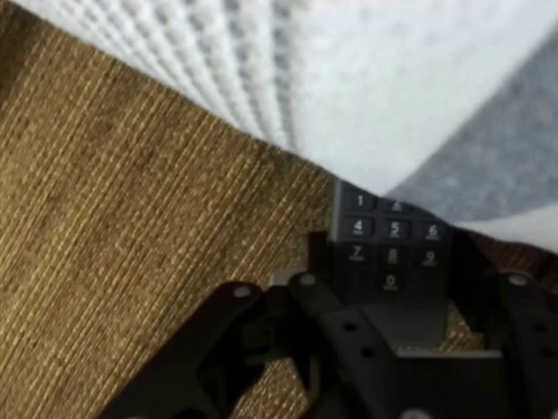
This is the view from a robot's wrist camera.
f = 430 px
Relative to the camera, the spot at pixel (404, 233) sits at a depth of 146 mm.
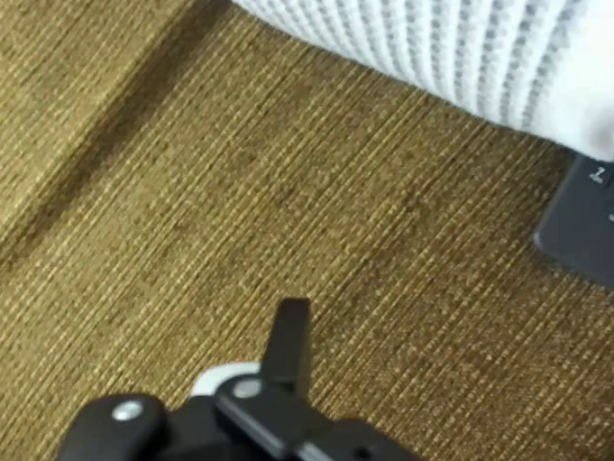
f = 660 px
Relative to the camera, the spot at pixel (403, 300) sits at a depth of 250 mm.
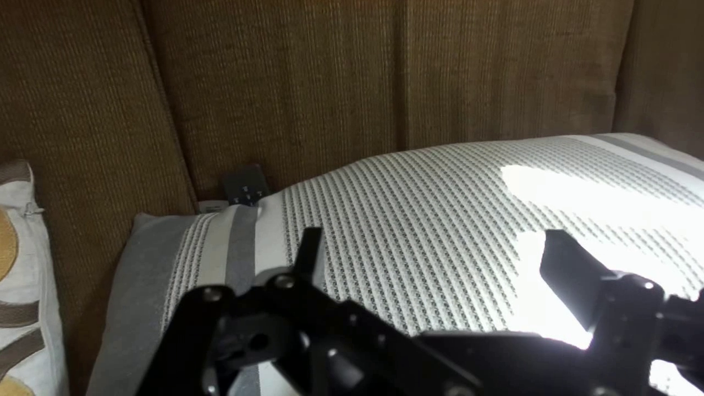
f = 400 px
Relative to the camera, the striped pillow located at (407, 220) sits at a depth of 302 mm.
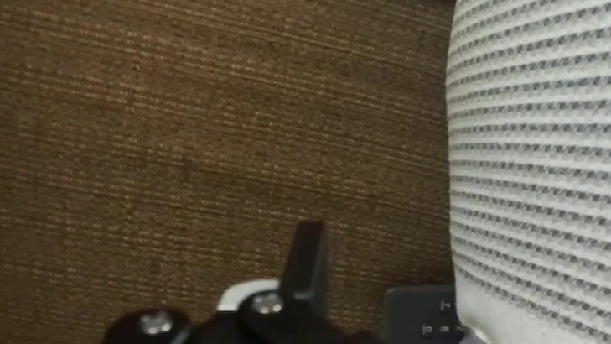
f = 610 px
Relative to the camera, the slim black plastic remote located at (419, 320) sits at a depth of 320 mm.
